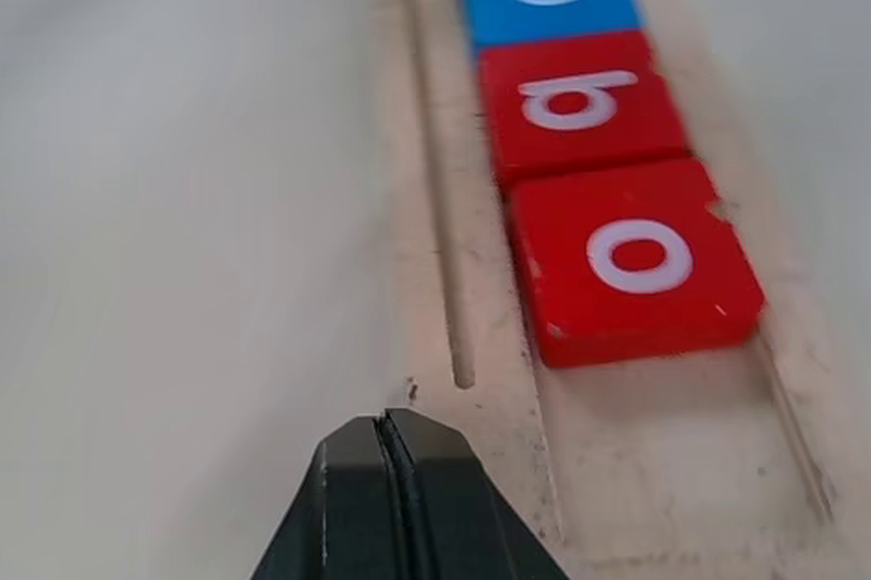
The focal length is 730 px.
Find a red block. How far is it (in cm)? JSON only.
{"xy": [635, 268], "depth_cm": 10.9}
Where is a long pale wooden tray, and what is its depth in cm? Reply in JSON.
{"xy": [699, 479], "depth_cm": 10.3}
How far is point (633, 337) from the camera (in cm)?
10.6
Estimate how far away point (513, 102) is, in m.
0.129
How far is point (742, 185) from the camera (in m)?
0.122
